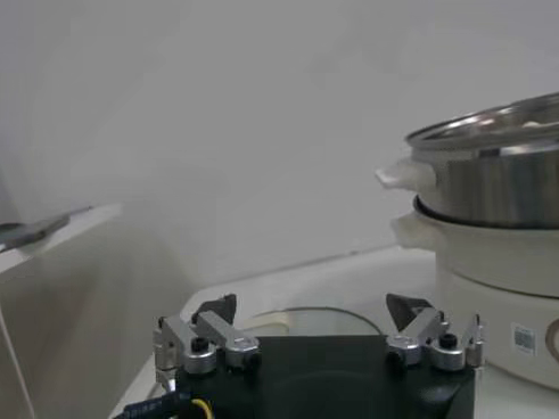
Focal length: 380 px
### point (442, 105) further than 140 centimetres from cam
No

